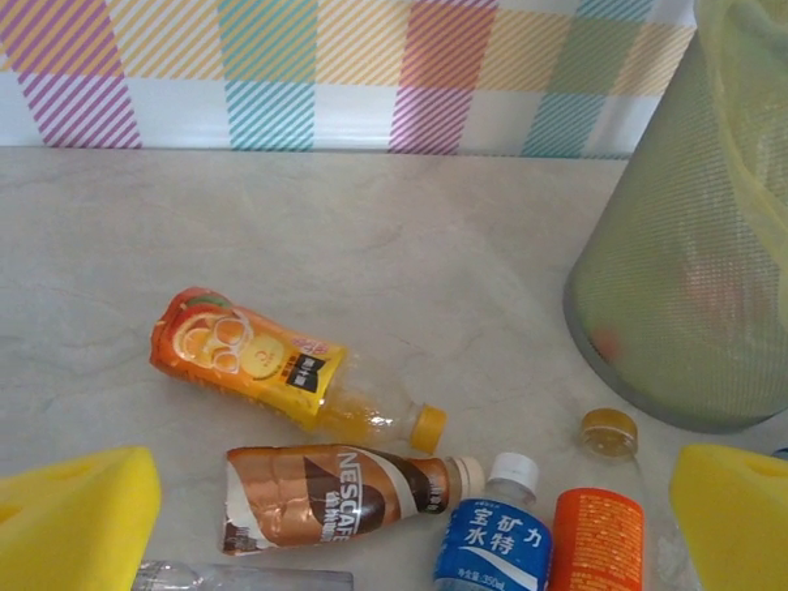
**A robot computes the horizontal offset from the orange-labelled bottle near 598,534 to the brown coffee bottle near 326,493 in image pixels, with x increasing rightward. Is that offset negative or positive? Format: JSON**
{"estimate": "negative"}

**From the viewpoint of someone facing the lens, which side is the orange-labelled bottle near 598,534 on when compared to the brown coffee bottle near 326,493, right or left? Format: JSON**
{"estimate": "left"}

**If a gradient fades the image to black at its top edge, which of the orange juice bottle near 261,369 or the brown coffee bottle near 326,493 would be dimmed more? Format: JSON**
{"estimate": "the orange juice bottle"}

